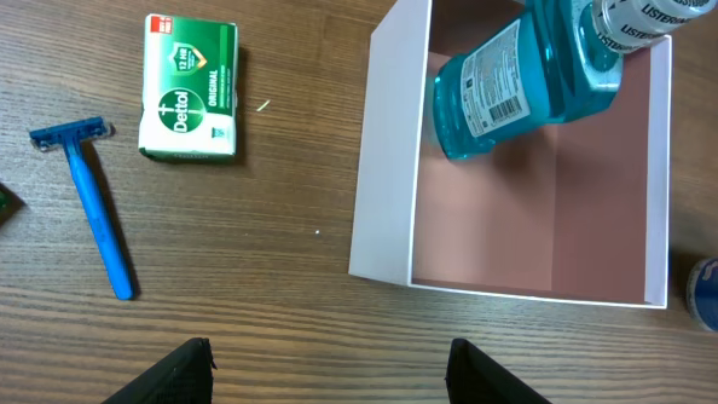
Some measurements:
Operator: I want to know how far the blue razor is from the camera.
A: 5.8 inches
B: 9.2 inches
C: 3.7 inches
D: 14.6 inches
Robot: B
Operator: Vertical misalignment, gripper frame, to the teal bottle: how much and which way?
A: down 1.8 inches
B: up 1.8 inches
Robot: B
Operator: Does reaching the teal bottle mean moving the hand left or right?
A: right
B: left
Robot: A
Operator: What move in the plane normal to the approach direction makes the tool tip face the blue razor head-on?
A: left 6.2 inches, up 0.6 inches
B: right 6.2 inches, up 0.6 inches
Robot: A
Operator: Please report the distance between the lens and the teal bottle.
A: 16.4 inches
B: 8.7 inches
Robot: B
